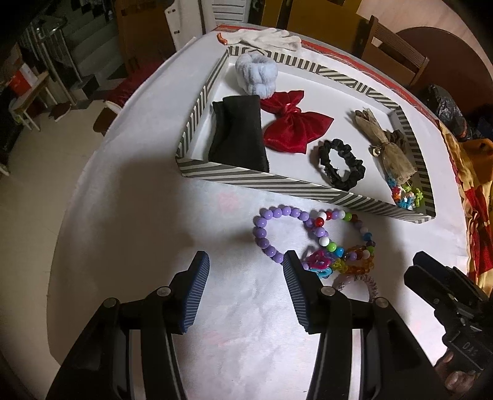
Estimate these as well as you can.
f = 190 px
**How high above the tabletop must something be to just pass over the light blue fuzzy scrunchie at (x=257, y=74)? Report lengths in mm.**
59

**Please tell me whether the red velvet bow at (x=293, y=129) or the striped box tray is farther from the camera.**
red velvet bow

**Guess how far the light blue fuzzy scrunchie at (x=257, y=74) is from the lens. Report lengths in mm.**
173

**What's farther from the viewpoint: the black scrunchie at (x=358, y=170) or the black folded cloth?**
black scrunchie

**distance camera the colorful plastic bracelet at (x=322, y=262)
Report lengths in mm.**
148

